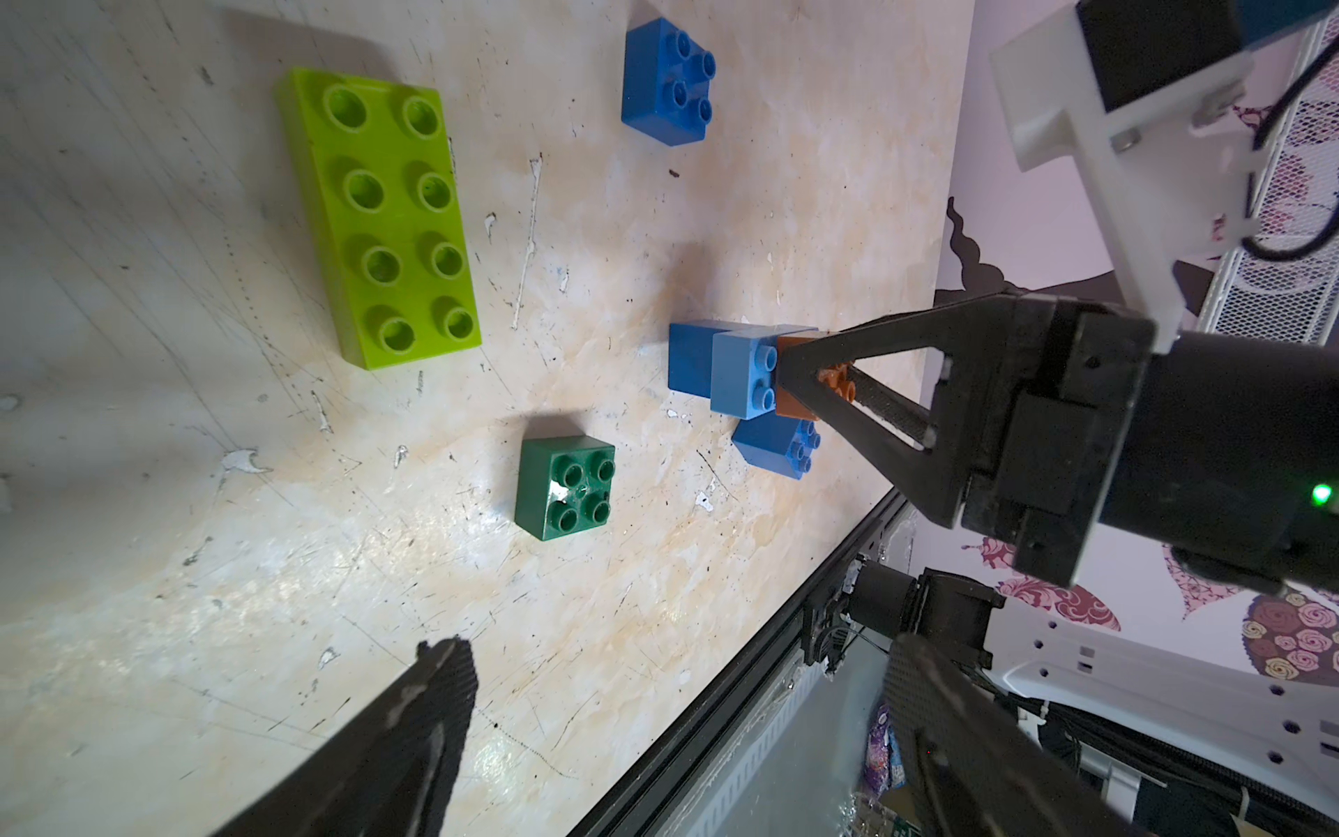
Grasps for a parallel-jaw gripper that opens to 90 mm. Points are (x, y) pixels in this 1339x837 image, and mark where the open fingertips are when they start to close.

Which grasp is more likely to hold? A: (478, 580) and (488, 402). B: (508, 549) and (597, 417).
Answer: B

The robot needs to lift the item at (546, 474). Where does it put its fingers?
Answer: [[551, 556], [563, 400]]

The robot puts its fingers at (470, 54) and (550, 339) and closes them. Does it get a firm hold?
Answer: No

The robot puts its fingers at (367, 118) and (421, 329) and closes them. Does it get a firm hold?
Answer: No

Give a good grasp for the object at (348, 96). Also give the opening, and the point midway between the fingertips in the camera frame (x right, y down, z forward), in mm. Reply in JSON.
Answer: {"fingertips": [[255, 237], [476, 229]], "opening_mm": 54, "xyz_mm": [-80, -43, 127]}

